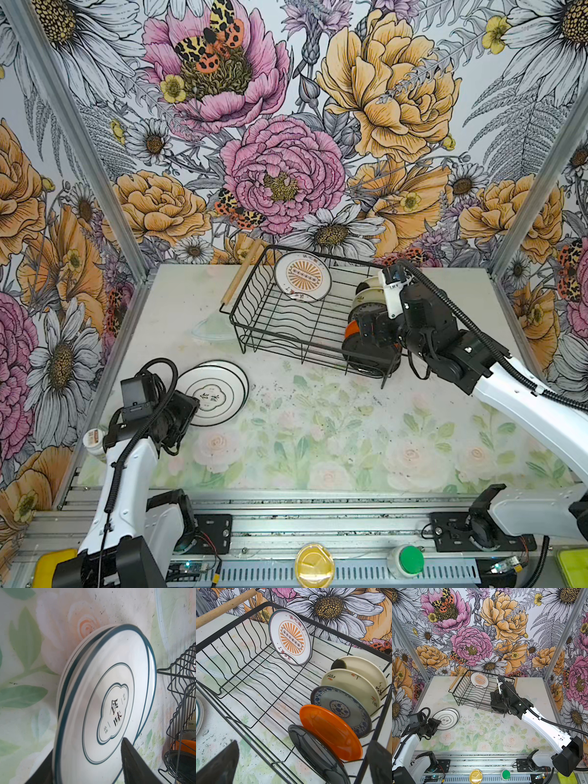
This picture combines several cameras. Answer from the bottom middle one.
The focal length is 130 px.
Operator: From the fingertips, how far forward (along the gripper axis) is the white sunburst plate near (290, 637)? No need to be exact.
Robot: 15 inches
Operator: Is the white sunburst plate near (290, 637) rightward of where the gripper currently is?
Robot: no
